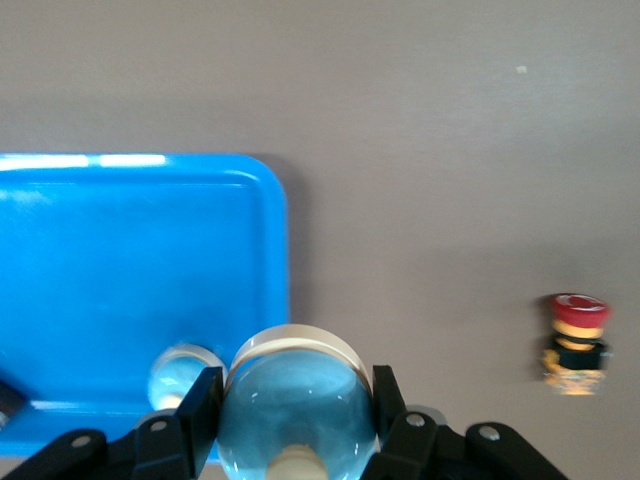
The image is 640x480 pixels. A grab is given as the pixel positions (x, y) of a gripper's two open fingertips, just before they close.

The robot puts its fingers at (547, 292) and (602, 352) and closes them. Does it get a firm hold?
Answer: Yes

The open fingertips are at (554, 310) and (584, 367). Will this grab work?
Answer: No

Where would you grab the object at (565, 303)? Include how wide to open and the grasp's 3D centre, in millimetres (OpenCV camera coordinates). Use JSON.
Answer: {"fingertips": [[533, 340], [607, 338]], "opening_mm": 62, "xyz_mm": [210, 83, 324]}

